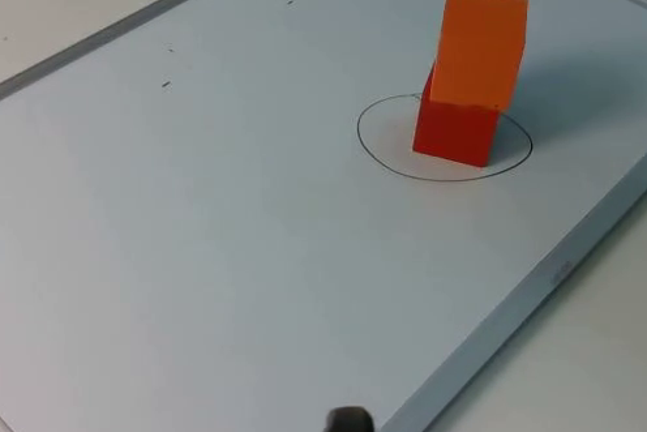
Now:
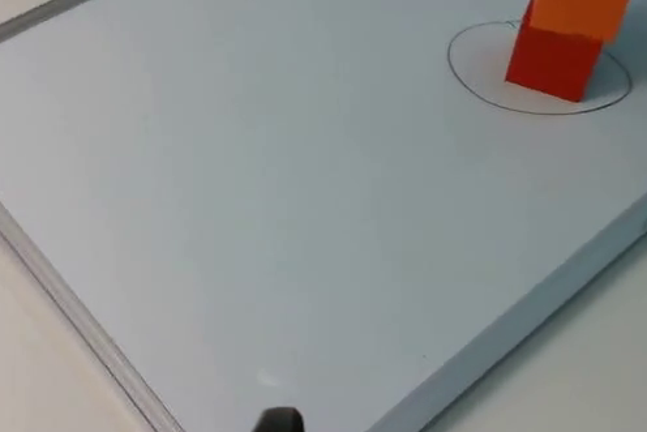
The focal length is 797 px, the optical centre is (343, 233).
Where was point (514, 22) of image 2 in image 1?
[418, 95]
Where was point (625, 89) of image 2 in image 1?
[527, 151]
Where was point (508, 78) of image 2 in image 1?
[415, 149]
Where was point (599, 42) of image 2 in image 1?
[495, 111]
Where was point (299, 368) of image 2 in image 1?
out of view
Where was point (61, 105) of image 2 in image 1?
out of view
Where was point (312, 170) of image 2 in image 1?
[232, 252]
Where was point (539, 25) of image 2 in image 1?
[438, 99]
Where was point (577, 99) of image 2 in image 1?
[482, 165]
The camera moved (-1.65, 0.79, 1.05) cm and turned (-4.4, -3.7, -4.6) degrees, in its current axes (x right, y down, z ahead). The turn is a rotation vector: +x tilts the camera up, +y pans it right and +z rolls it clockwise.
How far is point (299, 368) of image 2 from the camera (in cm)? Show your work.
Match in image 1: out of view, so can't triangulate
Depth by eye: about 40.5 cm
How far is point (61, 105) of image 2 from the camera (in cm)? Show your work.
Match in image 1: out of view, so can't triangulate
Depth by eye: about 51.0 cm
